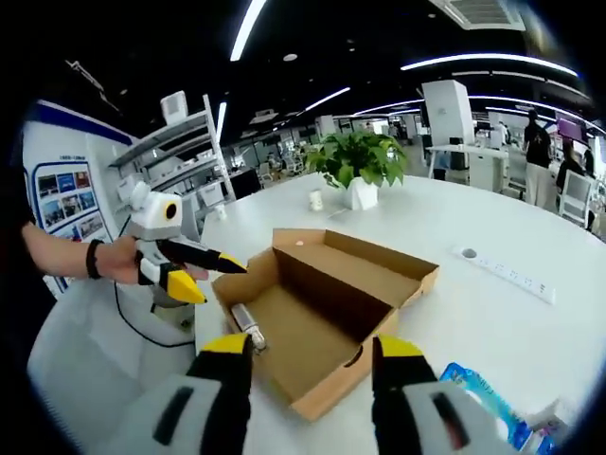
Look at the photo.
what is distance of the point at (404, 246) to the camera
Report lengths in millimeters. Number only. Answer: 459
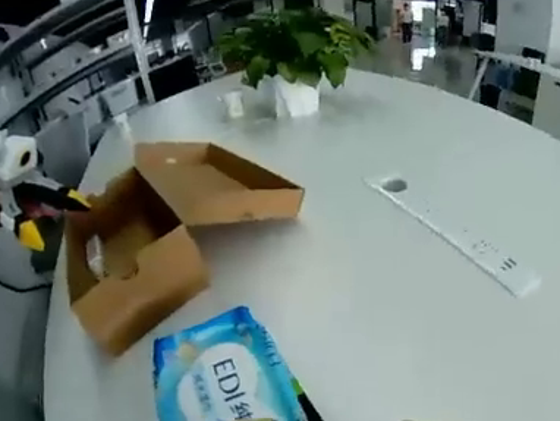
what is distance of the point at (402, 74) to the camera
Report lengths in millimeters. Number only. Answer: 4372
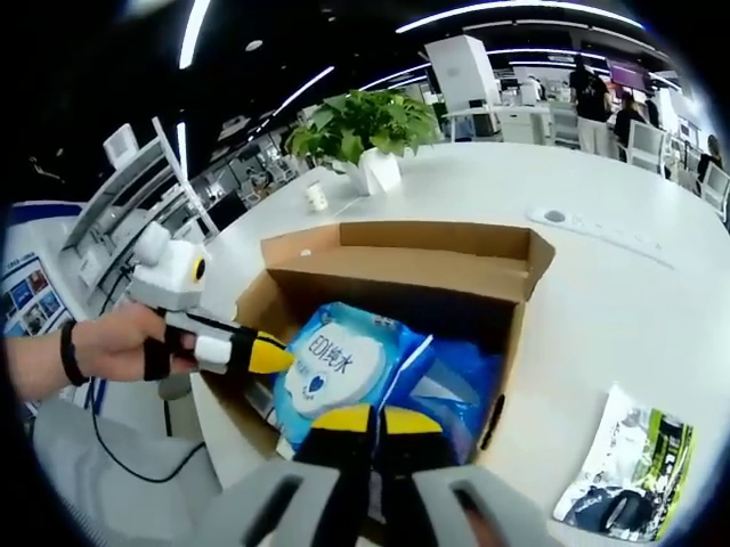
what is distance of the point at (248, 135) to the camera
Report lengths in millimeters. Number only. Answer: 4408
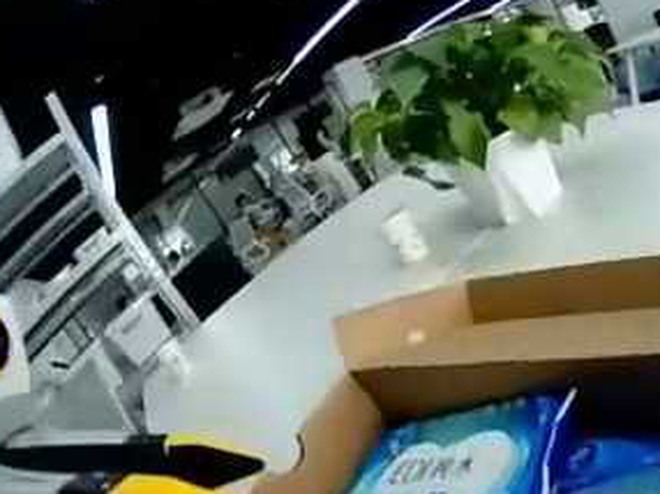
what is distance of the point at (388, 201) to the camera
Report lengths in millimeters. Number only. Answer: 1433
